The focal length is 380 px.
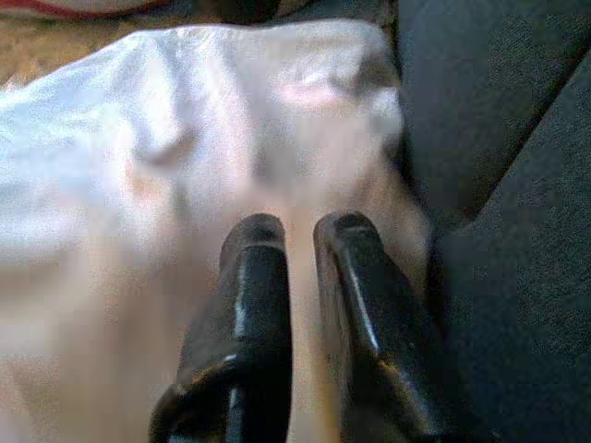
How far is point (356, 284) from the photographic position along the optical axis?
6.6 centimetres

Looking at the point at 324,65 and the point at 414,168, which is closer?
the point at 414,168

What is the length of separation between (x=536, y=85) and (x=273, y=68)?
245mm

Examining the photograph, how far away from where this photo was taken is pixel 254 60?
355 millimetres

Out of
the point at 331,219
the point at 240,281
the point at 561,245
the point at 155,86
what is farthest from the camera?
the point at 155,86

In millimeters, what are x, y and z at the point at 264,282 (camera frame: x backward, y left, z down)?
(-64, 5, 11)

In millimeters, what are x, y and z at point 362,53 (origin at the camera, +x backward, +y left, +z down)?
(-346, -67, -155)

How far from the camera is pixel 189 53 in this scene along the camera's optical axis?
0.357 metres

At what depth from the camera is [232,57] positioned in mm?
357

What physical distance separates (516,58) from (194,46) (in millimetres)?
300

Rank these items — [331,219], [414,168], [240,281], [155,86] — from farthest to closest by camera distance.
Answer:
[155,86] → [414,168] → [331,219] → [240,281]

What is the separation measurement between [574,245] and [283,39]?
335 millimetres

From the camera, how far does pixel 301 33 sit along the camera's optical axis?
374 millimetres

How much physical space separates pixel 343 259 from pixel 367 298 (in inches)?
0.48

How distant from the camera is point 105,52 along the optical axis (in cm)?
39.5

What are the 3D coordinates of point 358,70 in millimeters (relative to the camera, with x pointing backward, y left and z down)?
(-332, -61, -132)

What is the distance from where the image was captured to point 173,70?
34.4cm

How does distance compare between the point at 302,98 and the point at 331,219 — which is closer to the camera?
the point at 331,219

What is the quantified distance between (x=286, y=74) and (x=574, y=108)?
258mm

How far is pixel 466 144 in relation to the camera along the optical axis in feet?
0.640

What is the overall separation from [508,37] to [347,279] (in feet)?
0.505

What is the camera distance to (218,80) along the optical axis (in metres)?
0.333

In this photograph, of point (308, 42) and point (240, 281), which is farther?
point (308, 42)
